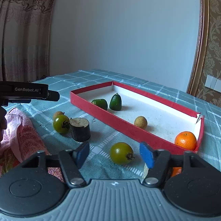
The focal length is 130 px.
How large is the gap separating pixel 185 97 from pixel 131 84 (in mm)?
264

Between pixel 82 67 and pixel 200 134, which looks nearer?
pixel 200 134

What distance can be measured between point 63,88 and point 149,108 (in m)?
0.30

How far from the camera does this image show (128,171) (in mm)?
167

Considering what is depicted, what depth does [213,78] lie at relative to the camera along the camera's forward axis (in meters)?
0.66

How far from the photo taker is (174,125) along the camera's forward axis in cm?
28.9

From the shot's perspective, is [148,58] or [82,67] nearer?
[148,58]

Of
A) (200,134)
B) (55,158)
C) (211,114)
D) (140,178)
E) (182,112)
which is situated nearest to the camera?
(55,158)

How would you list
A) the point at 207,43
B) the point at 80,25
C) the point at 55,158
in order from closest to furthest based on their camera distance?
the point at 55,158
the point at 207,43
the point at 80,25

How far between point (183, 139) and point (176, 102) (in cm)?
30.1

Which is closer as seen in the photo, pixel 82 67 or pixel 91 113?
pixel 91 113

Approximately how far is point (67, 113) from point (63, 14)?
1083 mm

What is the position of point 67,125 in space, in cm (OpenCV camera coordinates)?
(-7.6, 2.5, 21.5)

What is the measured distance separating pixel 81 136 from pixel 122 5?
1.00 meters

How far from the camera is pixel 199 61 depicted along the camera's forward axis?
0.65 meters

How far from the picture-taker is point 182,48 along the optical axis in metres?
0.71

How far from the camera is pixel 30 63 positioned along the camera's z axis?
0.89m

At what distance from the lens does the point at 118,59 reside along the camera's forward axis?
905 mm

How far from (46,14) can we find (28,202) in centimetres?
133.3

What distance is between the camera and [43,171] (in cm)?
5.8

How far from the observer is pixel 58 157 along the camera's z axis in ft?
0.26

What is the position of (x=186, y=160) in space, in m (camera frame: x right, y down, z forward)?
(0.050, 0.033, 0.069)

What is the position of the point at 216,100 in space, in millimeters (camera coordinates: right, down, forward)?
(800, -78, 708)
